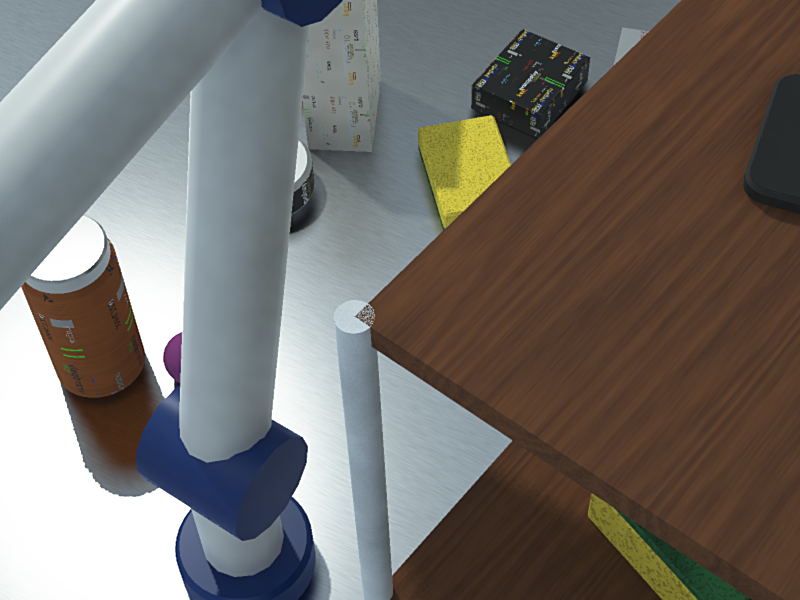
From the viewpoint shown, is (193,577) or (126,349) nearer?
(193,577)

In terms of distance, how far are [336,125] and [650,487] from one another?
78.7 centimetres

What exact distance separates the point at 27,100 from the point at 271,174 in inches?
6.56

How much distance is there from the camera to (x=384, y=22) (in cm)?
133.9

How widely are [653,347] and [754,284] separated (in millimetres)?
50

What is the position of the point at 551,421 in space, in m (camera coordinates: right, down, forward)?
(0.054, 0.043, 0.485)

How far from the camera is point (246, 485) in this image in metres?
0.826

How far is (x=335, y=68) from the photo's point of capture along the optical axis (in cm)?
115.5

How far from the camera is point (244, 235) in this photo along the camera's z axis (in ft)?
2.378

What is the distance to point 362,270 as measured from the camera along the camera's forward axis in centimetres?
115.2

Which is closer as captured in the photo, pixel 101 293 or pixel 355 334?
pixel 355 334

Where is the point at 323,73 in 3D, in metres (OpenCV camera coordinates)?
(-0.065, -0.192, 1.161)

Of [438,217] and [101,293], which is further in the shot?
[438,217]

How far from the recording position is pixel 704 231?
53.6cm

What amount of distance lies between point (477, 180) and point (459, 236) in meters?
0.644

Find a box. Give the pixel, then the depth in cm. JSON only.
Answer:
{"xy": [530, 83], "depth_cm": 123.8}

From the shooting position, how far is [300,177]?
3.842ft

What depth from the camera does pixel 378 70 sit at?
1.260 m
